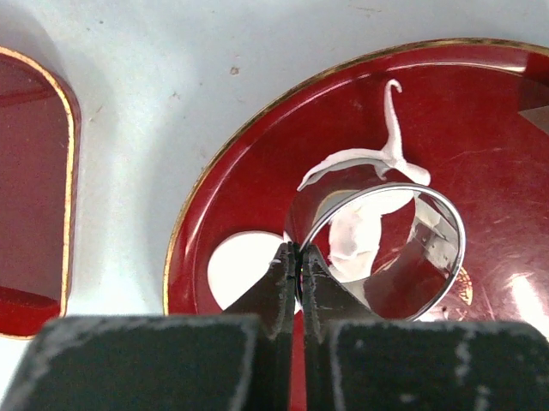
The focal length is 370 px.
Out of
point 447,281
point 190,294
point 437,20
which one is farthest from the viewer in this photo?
point 190,294

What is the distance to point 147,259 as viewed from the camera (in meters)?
0.233

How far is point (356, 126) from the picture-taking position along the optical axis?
0.625ft

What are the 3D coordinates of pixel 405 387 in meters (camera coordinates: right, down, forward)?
(0.011, 0.015, 0.030)

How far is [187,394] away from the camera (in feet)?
0.102

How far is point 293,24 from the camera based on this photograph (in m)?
0.178

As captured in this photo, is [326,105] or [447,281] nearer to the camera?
[447,281]

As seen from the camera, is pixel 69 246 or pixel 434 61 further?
pixel 69 246

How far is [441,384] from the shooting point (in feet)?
0.098

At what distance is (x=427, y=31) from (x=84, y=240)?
0.224m

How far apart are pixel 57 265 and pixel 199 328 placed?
24.0cm

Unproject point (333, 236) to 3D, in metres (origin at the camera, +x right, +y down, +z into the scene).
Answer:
(0.032, 0.017, 0.199)

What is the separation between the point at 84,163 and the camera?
213 millimetres

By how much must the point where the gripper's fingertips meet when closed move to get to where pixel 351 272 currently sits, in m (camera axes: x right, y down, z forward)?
(0.031, 0.017, 0.050)

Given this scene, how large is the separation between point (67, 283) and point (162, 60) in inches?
5.45

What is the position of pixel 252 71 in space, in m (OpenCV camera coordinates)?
(-0.011, -0.068, 0.188)

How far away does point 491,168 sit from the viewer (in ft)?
0.633

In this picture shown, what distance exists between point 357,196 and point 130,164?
13.8cm

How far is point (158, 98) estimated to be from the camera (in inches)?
7.72

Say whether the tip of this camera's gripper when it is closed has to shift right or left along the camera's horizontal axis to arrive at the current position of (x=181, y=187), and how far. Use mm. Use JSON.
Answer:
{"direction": "left", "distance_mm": 63}

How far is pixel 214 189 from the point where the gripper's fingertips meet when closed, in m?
0.078

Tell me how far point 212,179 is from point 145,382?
171 millimetres

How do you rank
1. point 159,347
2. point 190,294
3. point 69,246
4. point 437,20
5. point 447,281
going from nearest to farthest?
point 159,347 → point 447,281 → point 437,20 → point 69,246 → point 190,294

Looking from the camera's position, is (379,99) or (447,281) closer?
(447,281)

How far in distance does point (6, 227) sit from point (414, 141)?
0.787ft

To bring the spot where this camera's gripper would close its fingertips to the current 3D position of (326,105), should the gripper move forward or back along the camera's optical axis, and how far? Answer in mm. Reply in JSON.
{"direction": "forward", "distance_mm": 39}

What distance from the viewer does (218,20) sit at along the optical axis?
0.590 feet
